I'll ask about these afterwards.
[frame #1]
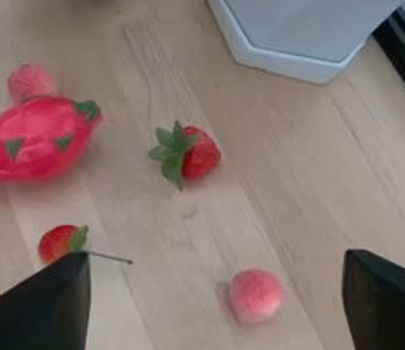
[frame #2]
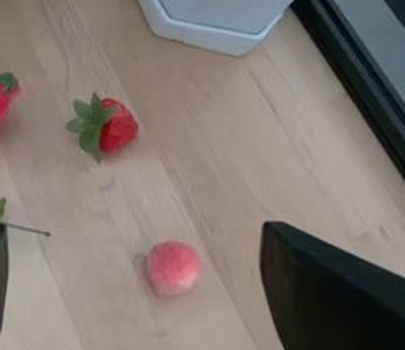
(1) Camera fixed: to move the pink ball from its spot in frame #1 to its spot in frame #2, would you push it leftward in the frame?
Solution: yes
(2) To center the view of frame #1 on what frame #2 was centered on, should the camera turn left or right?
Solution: right
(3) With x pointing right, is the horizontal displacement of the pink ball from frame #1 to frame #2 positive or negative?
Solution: negative
